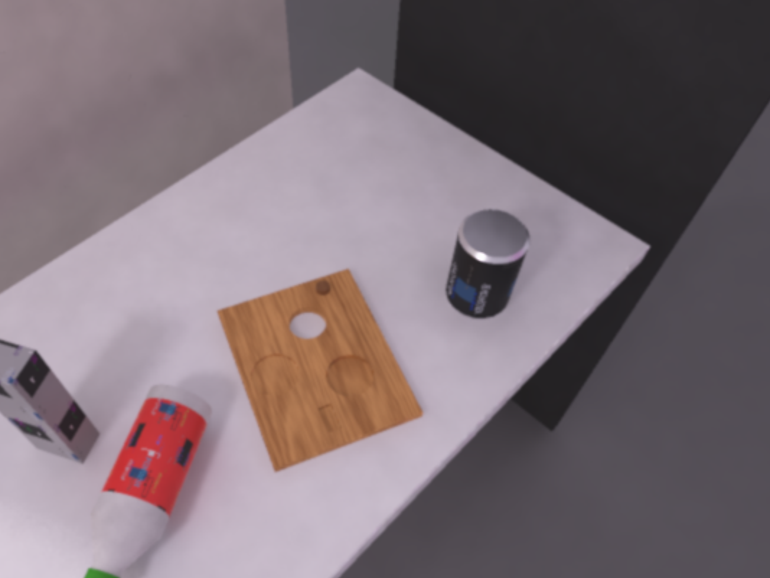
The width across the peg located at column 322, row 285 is 0.016 meters.
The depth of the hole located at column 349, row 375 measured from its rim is 0.008 meters.
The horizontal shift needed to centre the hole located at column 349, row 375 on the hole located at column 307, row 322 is 0.082 meters.
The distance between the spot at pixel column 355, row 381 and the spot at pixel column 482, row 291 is 0.167 meters.
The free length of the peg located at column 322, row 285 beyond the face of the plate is 0.008 meters.
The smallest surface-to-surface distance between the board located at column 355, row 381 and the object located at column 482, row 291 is 0.091 meters.
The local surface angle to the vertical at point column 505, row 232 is 90 degrees.
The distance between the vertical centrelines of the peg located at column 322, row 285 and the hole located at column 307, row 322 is 0.049 meters.
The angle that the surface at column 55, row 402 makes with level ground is 90 degrees.
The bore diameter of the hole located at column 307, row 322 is 0.042 meters.
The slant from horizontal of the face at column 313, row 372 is 0 degrees.
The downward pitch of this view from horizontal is 54 degrees.
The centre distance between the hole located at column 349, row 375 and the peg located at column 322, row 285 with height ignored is 0.117 meters.
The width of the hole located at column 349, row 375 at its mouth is 0.051 meters.
